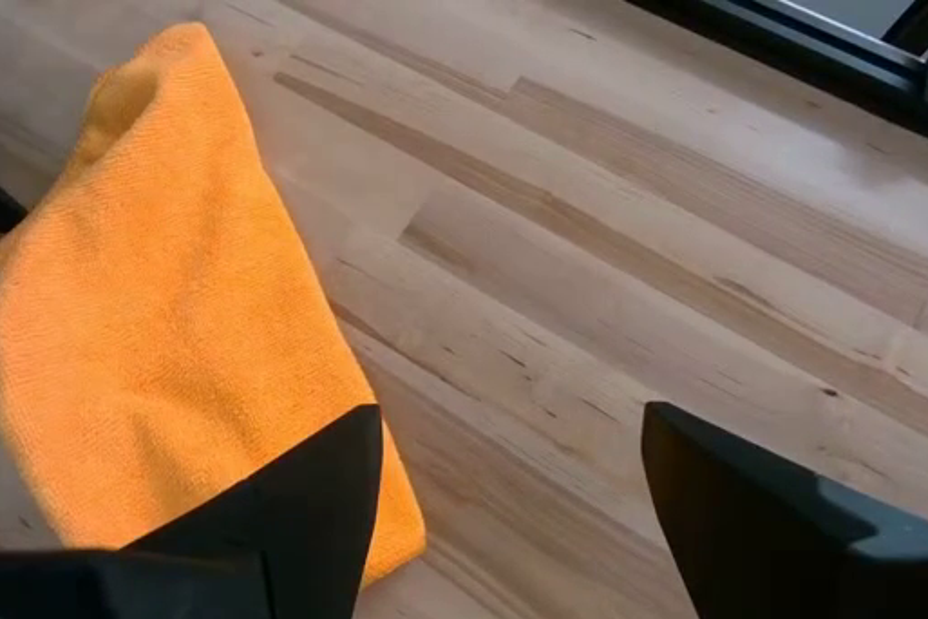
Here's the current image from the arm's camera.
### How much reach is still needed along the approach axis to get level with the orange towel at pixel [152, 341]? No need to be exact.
approx. 152 millimetres

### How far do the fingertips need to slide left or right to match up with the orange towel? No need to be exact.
153 millimetres left

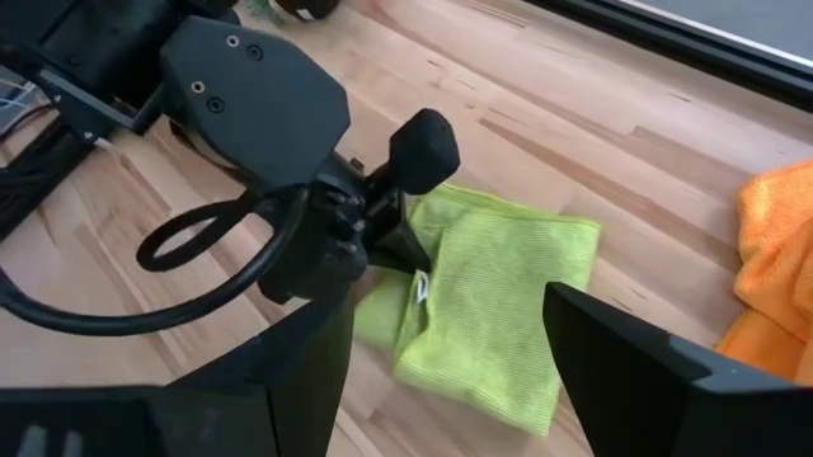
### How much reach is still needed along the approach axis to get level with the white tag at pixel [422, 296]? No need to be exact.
approx. 195 millimetres

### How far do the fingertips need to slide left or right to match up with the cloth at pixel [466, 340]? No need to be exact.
29 millimetres right

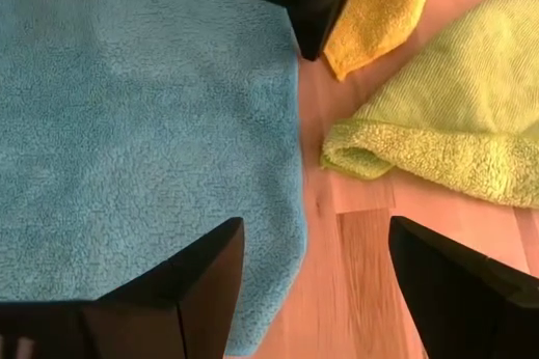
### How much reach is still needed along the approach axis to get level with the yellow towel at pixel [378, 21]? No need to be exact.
approx. 192 millimetres

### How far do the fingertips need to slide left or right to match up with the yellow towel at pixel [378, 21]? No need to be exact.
58 millimetres right

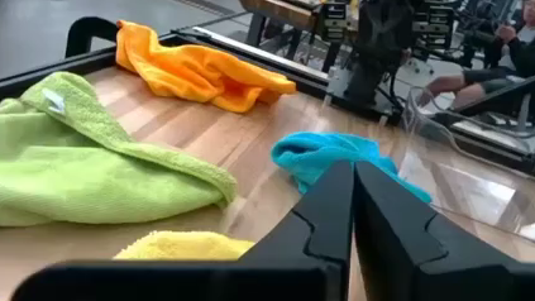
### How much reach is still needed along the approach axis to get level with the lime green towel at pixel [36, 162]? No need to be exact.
approx. 195 millimetres

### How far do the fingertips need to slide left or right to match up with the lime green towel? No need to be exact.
241 millimetres left

